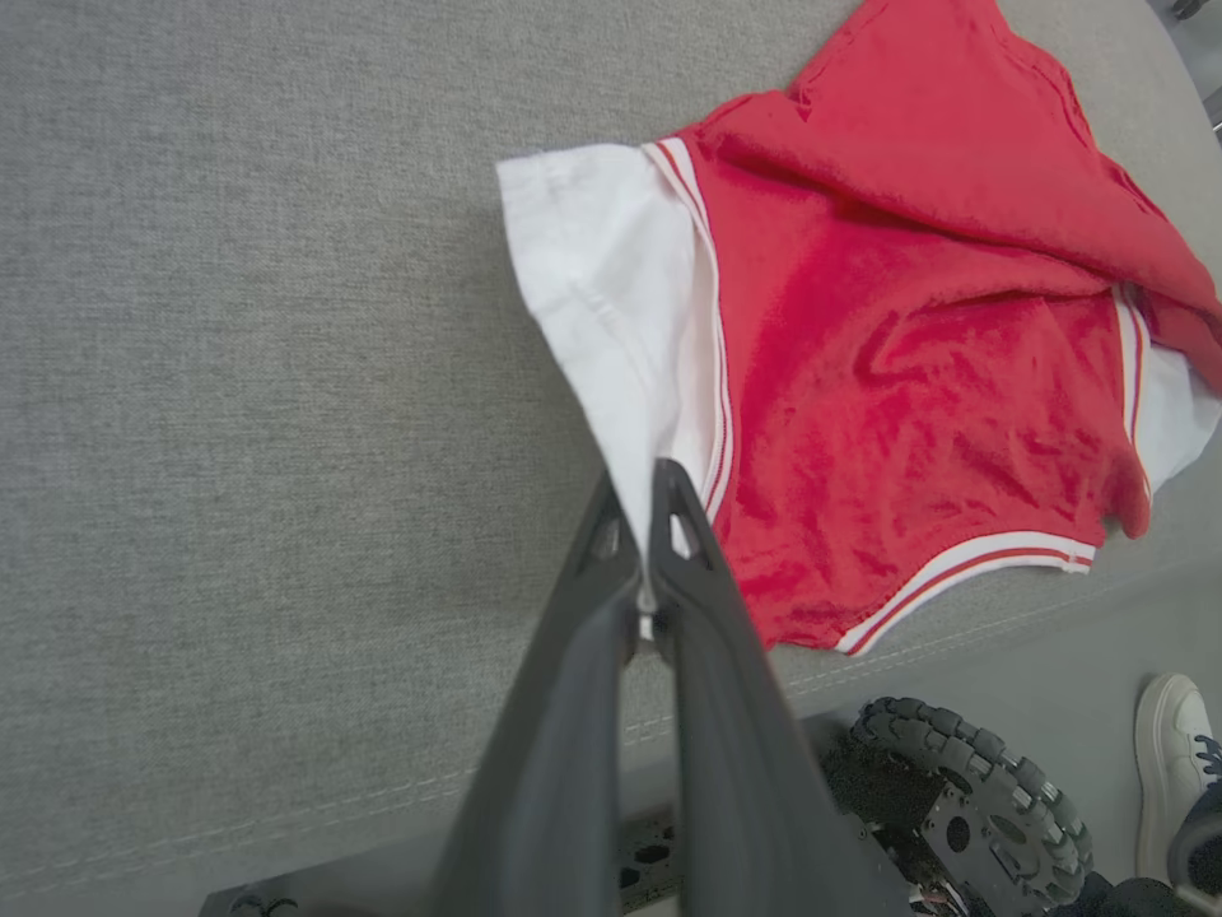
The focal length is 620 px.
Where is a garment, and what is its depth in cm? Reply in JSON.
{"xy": [931, 358], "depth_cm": 24.7}
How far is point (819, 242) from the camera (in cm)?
23.7
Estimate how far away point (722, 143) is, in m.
0.212
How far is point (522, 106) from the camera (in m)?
0.202
